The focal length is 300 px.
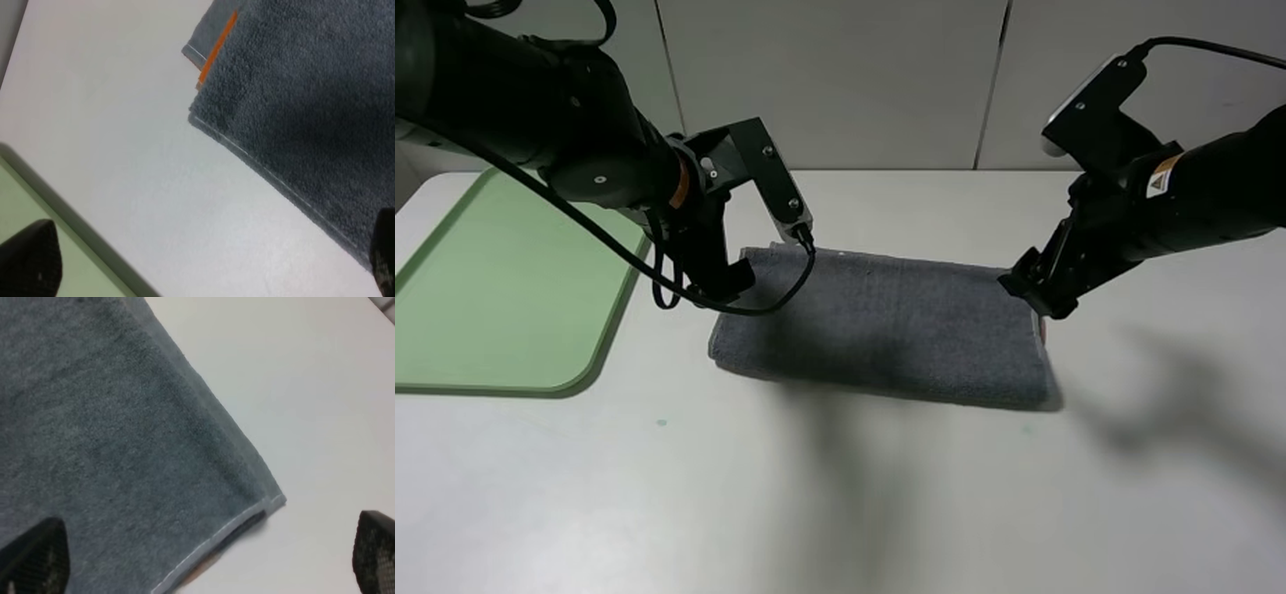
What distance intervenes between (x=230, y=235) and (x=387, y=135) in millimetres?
108

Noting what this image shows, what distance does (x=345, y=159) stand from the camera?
159 millimetres

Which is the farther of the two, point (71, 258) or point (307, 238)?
point (71, 258)

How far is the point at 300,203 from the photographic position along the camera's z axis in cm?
16.5

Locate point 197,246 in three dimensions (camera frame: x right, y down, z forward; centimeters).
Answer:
(0.1, 7.7, 21.2)

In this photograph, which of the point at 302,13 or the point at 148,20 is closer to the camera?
the point at 302,13

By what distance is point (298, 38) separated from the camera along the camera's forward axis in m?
0.172

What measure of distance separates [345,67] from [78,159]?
22.6cm

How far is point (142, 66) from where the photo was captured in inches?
9.47

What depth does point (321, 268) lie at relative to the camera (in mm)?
171

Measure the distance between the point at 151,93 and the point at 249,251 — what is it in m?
0.132

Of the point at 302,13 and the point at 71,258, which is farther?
the point at 71,258

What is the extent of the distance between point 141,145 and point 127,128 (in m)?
0.021

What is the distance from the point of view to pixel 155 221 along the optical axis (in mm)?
232

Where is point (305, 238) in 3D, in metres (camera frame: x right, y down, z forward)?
(0.063, 0.059, 0.176)

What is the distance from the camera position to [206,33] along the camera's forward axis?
8.23 inches

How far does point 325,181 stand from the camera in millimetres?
162

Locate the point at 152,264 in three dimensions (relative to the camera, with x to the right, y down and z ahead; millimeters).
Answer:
(-33, 97, 231)

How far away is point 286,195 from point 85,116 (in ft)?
0.617

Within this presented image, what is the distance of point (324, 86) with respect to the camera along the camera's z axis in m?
0.166
